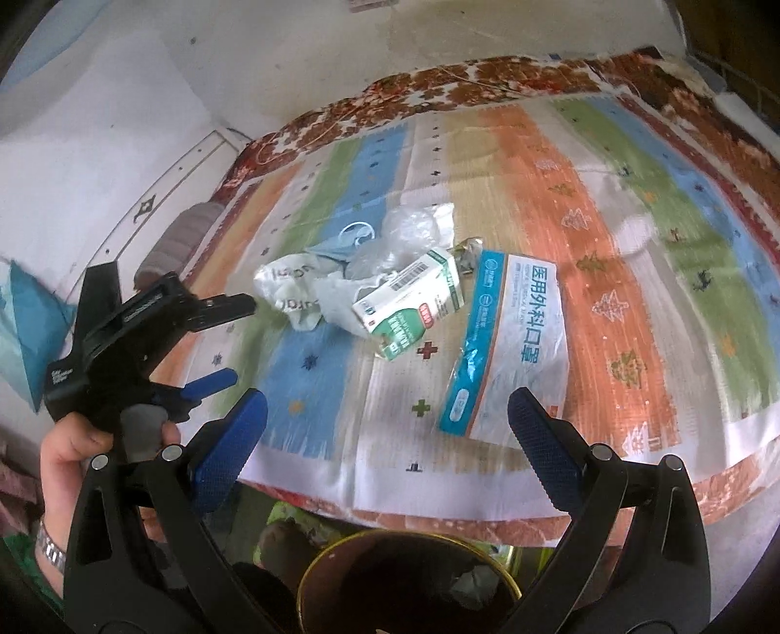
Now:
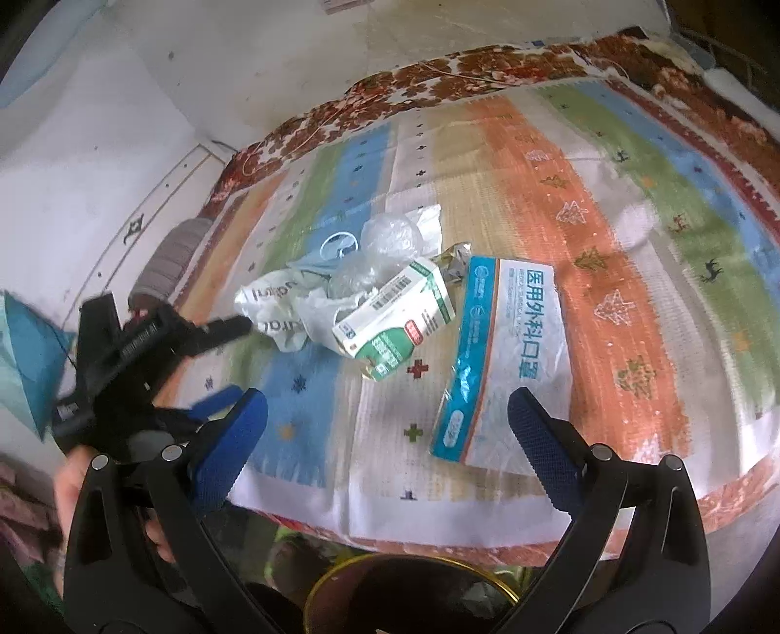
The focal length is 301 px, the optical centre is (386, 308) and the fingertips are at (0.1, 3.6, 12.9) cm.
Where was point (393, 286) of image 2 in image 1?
[411, 270]
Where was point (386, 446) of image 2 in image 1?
[394, 421]
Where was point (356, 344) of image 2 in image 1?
[374, 320]
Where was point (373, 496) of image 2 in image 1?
[379, 468]
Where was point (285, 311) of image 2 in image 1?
[302, 291]
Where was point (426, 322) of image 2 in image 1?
[438, 307]
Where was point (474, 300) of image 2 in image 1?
[483, 289]
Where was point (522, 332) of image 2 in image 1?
[526, 320]
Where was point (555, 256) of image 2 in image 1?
[558, 257]
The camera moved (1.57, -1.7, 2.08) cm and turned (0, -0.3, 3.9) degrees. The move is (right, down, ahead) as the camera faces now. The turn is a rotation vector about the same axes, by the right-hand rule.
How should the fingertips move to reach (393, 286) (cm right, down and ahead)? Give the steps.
Match in image 1: (411, 270)
Lens distortion: small
Corrected for the turn = (411, 270) rotated by (0, 0.3, -3.9) degrees = (410, 268)
Parallax in y = 268 - 286 = -18 px
Pixels from centre = 268 - 308 = -40 px
Depth = (focal length × move down - pixels from centre × move ahead) / parallax = (301 × (-1.7) - (-40) × 2.08) / (-18) = (-511.7 - (-83.2)) / (-18) = -428.5 / (-18) = 23.8 cm
Right of the camera = (x - centre x) × depth / focal length = (393 - 386) × 23.8 / 301 = 0.6 cm
Down from the camera = (y - centre y) × depth / focal length = (286 - 308) × 23.8 / 301 = -1.7 cm
From the fingertips = (right, down, depth) - fingertips = (0.6, -1.7, 23.8) - (0.1, 3.6, 12.9) = (0.5, -5.3, 10.9) cm
Between the fingers? no
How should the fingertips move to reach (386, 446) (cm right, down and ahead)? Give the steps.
Match in image 1: (394, 421)
Lens distortion: too large to triangulate
Depth ≈ 23.3 cm
Right of the camera ≈ -0.1 cm
Down from the camera ≈ 11.6 cm
From the fingertips = (right, down, depth) - fingertips = (-0.1, 11.6, 23.3) - (0.1, 3.6, 12.9) = (-0.2, 8.0, 10.4) cm
Between the fingers? no
